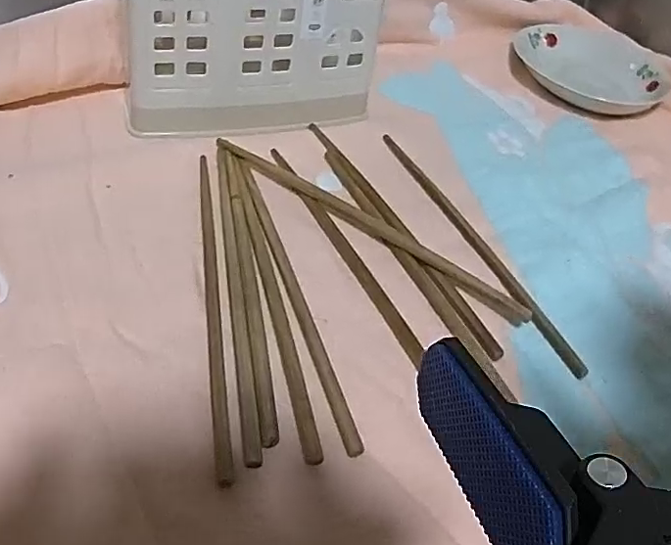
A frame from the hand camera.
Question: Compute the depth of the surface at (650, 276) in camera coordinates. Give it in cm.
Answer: 38.1 centimetres

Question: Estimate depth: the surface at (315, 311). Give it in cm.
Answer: 31.5 centimetres

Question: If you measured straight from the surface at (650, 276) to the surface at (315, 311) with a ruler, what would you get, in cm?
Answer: 24.1 centimetres

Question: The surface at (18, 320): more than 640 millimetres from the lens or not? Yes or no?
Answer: no

